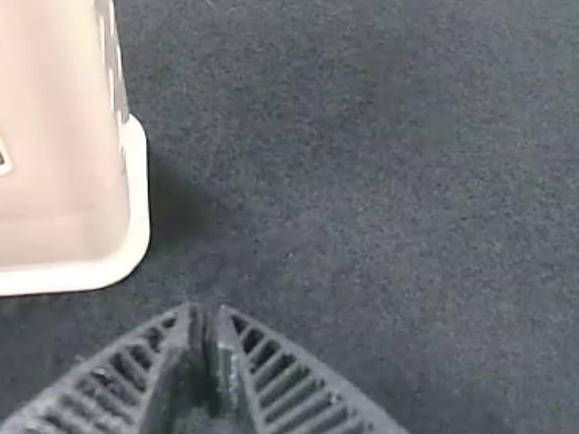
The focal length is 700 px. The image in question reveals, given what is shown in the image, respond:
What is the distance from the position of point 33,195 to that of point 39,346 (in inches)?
1.72

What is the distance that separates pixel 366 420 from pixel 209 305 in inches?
4.16

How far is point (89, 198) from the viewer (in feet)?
0.592

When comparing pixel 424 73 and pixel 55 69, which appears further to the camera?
pixel 424 73

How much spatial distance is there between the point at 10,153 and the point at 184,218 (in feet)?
0.226

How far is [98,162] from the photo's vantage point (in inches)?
6.70

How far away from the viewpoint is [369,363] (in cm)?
19.8

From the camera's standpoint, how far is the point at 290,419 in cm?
10.5

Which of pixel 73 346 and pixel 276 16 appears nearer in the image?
pixel 73 346

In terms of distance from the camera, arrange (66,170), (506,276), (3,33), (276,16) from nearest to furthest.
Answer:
1. (3,33)
2. (66,170)
3. (506,276)
4. (276,16)

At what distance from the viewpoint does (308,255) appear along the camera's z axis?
21.5 cm

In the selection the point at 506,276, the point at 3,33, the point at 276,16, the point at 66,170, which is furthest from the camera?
the point at 276,16

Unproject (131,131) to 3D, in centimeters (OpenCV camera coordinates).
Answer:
(-5.2, -2.8, 23.1)

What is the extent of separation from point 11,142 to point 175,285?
0.223 feet

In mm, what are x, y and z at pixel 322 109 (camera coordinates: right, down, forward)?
(12, -38, 249)

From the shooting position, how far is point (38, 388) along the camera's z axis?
18.5 cm

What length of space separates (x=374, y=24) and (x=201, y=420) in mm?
166

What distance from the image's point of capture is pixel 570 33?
0.909 ft

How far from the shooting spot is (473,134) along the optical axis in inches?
9.69

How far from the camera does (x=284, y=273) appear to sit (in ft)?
0.695

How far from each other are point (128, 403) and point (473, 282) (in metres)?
0.135

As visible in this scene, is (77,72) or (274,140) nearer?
(77,72)

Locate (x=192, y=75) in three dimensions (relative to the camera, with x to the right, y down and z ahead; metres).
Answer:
(-0.035, -0.052, 0.255)
